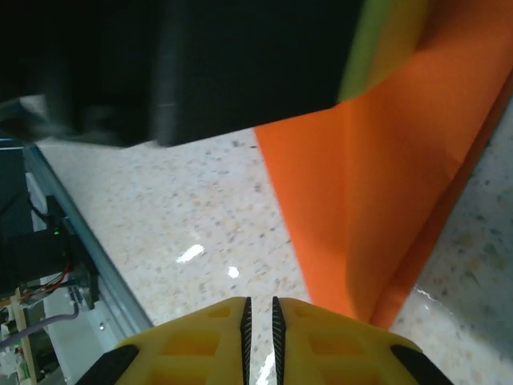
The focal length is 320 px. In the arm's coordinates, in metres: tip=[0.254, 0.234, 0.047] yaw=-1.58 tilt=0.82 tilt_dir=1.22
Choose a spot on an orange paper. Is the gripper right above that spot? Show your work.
Orange paper: pixel (364, 170)
Spot straight below the gripper: (335, 270)
Error right in the picture ~ 0.011 m
Error up in the picture ~ 0.040 m
Picture right, in the arm's axes = (cos(yaw), sin(yaw)) = (cos(-1.58), sin(-1.58)) = (-0.009, -1.000)
Picture up, in the arm's axes = (-sin(yaw), cos(yaw)) = (1.000, -0.009)
Move = error right * picture right + error up * picture up = 0.011 * (-0.009, -1.000) + 0.040 * (1.000, -0.009) = (0.040, -0.011) m
Goal = tip + move = (0.254, 0.234) + (0.040, -0.011) = (0.294, 0.223) m
Distance to move = sqrt(0.040**2 + (-0.011)**2) = 0.041 m
Lined up (within 0.02 m)? 0.041 >= 0.02, so no
